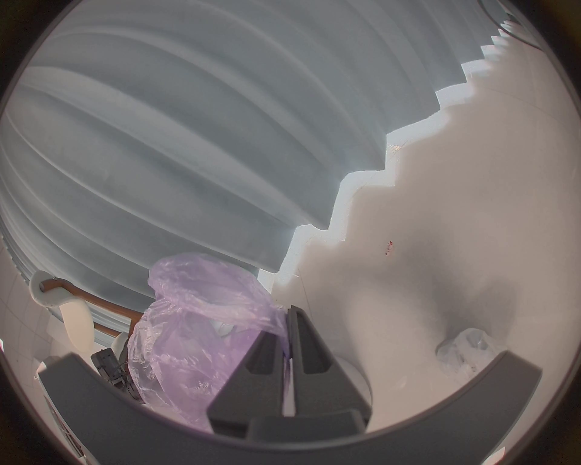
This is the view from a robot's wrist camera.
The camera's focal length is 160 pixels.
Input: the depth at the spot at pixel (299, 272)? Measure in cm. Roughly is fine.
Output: about 45 cm
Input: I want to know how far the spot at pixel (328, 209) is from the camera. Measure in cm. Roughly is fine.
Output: about 40 cm
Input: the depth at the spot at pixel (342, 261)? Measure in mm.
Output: about 353 mm
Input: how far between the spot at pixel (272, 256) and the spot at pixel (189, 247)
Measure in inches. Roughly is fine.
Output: about 10 in
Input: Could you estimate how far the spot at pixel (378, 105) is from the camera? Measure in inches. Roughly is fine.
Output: about 9 in
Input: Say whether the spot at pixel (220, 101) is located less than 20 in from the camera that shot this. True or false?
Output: true
